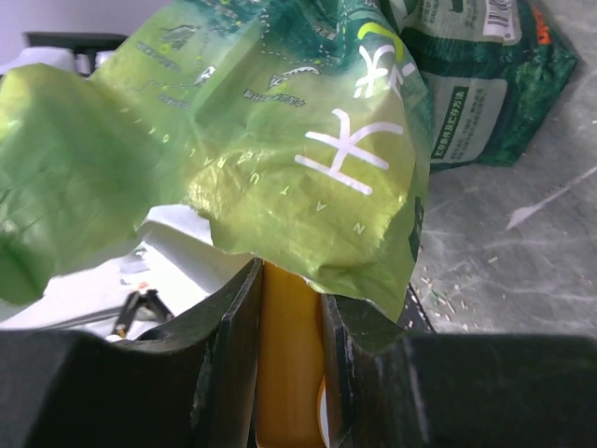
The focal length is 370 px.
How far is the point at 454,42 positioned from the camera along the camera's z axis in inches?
5.71

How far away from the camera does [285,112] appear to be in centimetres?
12.9

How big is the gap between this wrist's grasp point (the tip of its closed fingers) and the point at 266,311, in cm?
3.1

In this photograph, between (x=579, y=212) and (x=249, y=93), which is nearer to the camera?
(x=249, y=93)

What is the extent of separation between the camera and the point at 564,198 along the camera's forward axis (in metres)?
0.181

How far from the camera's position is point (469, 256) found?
23.9cm

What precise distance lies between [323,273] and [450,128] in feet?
0.328

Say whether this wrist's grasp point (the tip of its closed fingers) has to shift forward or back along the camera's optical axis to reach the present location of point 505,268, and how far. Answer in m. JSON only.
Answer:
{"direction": "forward", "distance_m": 0.068}

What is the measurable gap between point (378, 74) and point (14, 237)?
5.32 inches

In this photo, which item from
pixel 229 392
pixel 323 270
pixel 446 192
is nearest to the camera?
pixel 229 392

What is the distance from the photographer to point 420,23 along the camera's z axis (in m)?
0.147

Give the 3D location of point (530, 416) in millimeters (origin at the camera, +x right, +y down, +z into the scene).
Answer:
(18, 15, 29)

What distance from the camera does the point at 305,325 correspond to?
11.7 cm

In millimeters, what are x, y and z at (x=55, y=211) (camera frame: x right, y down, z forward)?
(-87, -4, 126)

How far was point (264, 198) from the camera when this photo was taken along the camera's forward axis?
0.116 meters

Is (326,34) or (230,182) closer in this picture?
(230,182)

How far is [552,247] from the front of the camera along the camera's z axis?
190 millimetres

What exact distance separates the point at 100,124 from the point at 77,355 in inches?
5.35

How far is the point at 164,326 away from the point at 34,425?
5.3cm

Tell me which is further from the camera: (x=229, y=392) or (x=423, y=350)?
(x=229, y=392)

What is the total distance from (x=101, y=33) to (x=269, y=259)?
0.603 metres

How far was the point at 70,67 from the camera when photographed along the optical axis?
0.487 meters

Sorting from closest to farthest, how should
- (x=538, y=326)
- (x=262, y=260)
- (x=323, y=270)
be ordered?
1. (x=323, y=270)
2. (x=262, y=260)
3. (x=538, y=326)

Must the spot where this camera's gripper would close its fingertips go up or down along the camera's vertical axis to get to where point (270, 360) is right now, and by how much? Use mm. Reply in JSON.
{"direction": "down", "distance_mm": 24}

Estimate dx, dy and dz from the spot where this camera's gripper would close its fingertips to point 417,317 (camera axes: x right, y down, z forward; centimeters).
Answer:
(9.6, 5.9, 14.6)

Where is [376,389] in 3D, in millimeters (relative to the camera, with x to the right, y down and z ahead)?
(9, 21, 45)

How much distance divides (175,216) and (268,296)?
1.74 inches
